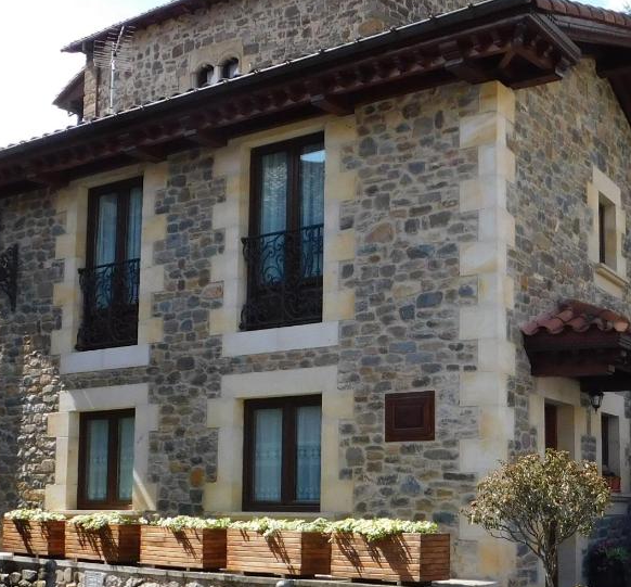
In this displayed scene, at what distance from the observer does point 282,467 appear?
36.0ft

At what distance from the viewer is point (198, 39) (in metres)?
16.5

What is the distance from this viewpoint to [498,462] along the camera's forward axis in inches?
367

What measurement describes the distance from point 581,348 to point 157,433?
4708 mm

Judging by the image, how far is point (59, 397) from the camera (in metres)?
13.0

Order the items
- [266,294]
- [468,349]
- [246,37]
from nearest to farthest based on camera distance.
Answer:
[468,349] → [266,294] → [246,37]

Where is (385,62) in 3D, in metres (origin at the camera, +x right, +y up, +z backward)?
(0.65, 2.15, -10.08)

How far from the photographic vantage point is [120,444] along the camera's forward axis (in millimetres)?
12541

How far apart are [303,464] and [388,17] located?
6.85 m

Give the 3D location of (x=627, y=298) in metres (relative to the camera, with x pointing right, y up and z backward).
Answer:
(3.79, -0.07, -13.09)

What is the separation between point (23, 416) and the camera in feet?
44.0

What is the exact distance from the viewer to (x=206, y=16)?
1647cm

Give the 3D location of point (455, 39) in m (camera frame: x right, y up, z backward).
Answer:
(1.24, 2.23, -9.52)

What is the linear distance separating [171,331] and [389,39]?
411 cm

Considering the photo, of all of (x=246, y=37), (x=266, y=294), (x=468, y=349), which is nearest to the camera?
(x=468, y=349)

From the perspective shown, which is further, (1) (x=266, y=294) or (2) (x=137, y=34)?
(2) (x=137, y=34)

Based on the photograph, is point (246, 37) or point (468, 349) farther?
point (246, 37)

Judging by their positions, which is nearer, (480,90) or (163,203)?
(480,90)

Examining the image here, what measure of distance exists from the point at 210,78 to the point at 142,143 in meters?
4.50

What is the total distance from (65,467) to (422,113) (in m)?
5.96

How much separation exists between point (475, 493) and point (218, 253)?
4.05m

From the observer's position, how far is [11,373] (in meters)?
13.7

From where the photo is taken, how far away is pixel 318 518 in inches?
404
